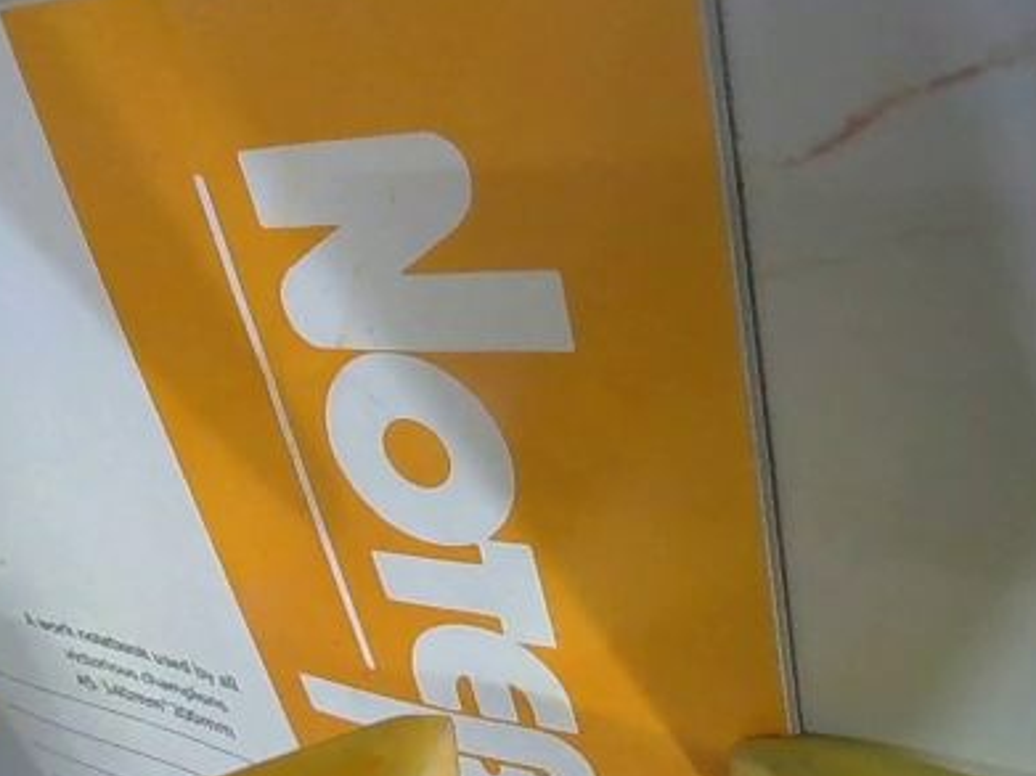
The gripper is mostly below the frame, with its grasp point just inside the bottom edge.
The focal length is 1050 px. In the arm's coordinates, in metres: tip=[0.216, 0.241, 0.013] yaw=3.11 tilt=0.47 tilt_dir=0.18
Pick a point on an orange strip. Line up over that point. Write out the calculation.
Orange strip: pixel (451, 290)
Where the gripper would land: (626, 749)
Error right in the picture ~ -0.014 m
Error up in the picture ~ 0.044 m
Picture right, in the arm's axes = (cos(yaw), sin(yaw)) = (cos(3.11), sin(3.11)) = (-1.000, 0.032)
Picture up, in the arm's axes = (-sin(yaw), cos(yaw)) = (-0.032, -1.000)
Move = error right * picture right + error up * picture up = -0.014 * (-1.000, 0.032) + 0.044 * (-0.032, -1.000) = (0.013, -0.044) m
Target = tip + move = (0.216, 0.241) + (0.013, -0.044) = (0.229, 0.197) m
Distance to move = sqrt(0.013**2 + (-0.044)**2) = 0.046 m
Lined up to begin with (within 0.02 m)? 0.046 >= 0.02, so no
